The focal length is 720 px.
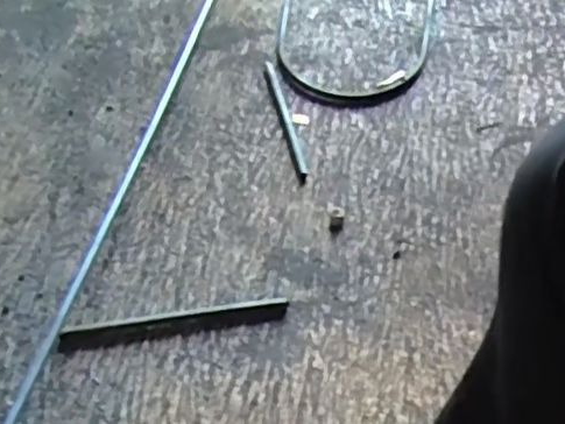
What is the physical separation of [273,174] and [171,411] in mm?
350

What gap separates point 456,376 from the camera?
0.756 metres

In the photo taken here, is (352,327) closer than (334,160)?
Yes

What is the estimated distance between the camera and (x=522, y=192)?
1.104 ft

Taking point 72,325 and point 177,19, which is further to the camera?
point 177,19

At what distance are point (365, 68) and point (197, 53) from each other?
267 millimetres

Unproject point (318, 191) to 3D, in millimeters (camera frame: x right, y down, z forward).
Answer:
(46, -26, 926)

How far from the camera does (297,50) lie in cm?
113.2

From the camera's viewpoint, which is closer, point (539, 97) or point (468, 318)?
point (468, 318)

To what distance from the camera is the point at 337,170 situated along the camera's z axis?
95.6 centimetres

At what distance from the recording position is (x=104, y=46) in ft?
3.825

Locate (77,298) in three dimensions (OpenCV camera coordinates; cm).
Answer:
(-23.2, 9.8, 82.6)

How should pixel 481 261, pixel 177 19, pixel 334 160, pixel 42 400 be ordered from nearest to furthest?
pixel 42 400 → pixel 481 261 → pixel 334 160 → pixel 177 19

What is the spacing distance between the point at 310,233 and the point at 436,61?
1.286ft

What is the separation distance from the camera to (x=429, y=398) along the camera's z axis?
0.736 meters

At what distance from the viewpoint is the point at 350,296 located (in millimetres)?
822

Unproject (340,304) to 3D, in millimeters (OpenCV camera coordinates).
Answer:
(66, 105, 815)

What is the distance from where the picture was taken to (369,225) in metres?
0.889

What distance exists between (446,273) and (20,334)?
1.591 ft

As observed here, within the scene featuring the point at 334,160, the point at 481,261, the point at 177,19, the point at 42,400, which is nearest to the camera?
the point at 42,400

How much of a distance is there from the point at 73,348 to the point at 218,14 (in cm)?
66.1

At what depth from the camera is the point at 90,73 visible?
1114 millimetres

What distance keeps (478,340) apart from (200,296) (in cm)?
31.3
